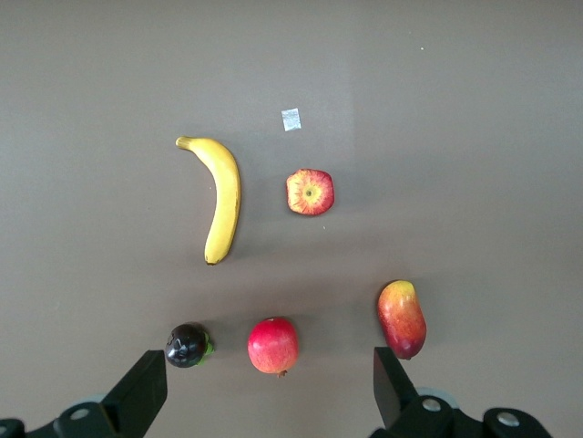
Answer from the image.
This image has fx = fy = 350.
<question>What's the camera depth reading for the spot at (561, 420)?
1: 59.7 centimetres
2: 35.0 centimetres</question>
<answer>1</answer>
<question>Need depth of the spot at (519, 314) from the camera.
1: 31.4 centimetres
2: 56.9 centimetres</question>
<answer>2</answer>
<question>i need the depth for the spot at (240, 399)
1: 57.9 centimetres
2: 30.5 centimetres
3: 16.1 centimetres
4: 109.6 centimetres</question>
<answer>1</answer>
<question>From the camera, how far is the spot at (251, 17)?
1: 213.3 centimetres
2: 49.9 centimetres
3: 103.1 centimetres</question>
<answer>2</answer>
<question>Of the two, the spot at (96, 124) and the spot at (380, 377), which one is farther back?
1: the spot at (96, 124)
2: the spot at (380, 377)</question>
<answer>1</answer>
<question>distance from camera to the spot at (546, 177)?
1: 53.8 centimetres
2: 114.9 centimetres
3: 245.0 centimetres</question>
<answer>1</answer>
